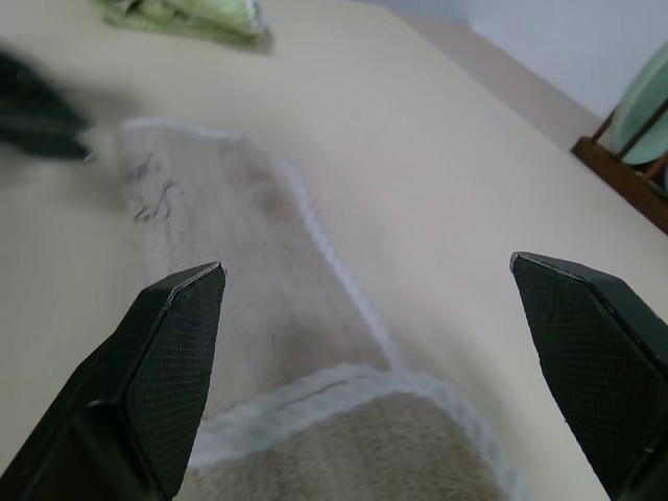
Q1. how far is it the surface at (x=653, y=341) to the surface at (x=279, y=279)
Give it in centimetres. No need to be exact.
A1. 16 cm

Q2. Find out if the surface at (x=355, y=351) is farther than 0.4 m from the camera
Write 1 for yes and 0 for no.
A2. 0

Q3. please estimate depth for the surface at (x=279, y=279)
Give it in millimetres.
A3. 202 mm

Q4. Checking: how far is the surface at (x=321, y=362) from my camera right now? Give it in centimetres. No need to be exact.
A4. 17 cm

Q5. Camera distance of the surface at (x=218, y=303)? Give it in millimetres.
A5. 100 mm

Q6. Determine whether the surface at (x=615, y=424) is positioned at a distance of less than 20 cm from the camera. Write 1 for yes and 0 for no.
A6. 1

